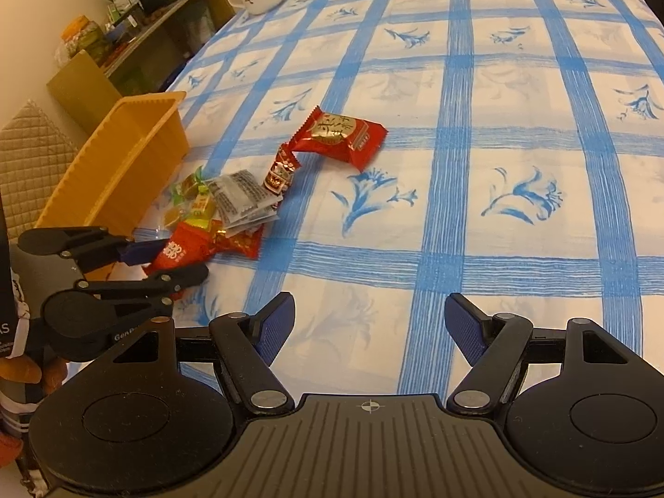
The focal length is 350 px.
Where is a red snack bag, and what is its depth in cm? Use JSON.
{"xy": [338, 137], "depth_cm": 26.0}
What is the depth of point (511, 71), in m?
0.29
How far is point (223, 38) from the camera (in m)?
0.57
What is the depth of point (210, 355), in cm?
7.9
